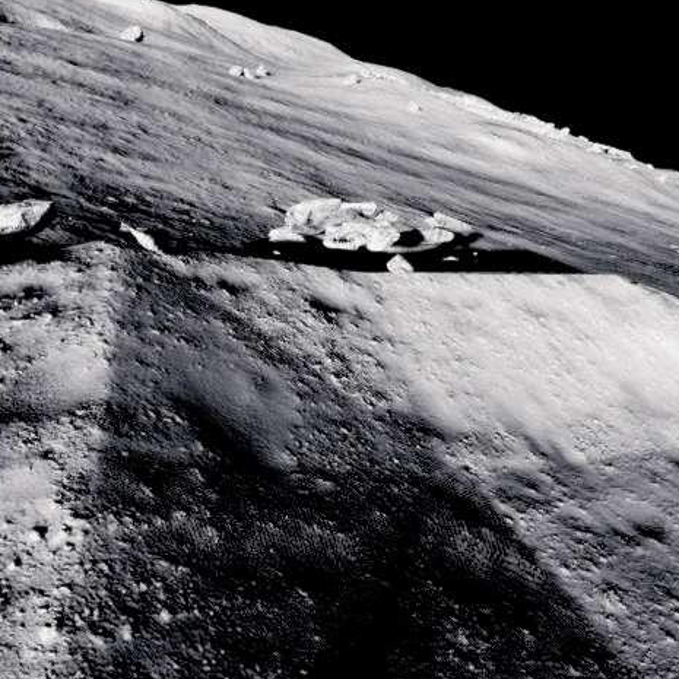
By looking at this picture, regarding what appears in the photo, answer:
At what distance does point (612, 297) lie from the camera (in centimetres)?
946

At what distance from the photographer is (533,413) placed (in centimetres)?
655

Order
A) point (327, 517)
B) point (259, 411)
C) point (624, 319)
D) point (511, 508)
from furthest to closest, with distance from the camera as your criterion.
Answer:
point (624, 319), point (511, 508), point (259, 411), point (327, 517)

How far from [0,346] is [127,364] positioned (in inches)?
50.2

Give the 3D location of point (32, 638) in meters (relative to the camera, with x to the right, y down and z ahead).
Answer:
(-1.51, 1.47, 2.48)

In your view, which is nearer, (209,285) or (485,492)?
(485,492)

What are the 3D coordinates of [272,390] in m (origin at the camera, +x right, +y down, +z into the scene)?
(-0.72, 0.54, 5.14)

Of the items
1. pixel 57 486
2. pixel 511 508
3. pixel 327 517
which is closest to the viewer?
pixel 57 486

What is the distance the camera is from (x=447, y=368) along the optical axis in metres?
6.74

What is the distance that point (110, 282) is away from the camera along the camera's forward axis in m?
5.48

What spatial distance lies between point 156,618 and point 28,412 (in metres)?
2.12

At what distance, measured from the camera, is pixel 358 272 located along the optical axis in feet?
27.0

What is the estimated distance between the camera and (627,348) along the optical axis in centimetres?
845

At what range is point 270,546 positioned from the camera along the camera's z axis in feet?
11.3

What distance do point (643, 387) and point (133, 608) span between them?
26.8ft

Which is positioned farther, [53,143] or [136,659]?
[53,143]

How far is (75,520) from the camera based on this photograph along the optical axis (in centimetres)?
306

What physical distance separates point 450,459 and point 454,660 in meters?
2.49

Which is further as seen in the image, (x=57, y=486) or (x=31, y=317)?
(x=31, y=317)

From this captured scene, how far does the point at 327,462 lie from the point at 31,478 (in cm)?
235

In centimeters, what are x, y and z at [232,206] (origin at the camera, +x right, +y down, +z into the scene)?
(-618, -780, 2710)

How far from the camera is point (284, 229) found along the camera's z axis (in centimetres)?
1153

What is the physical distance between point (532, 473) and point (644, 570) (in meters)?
1.42
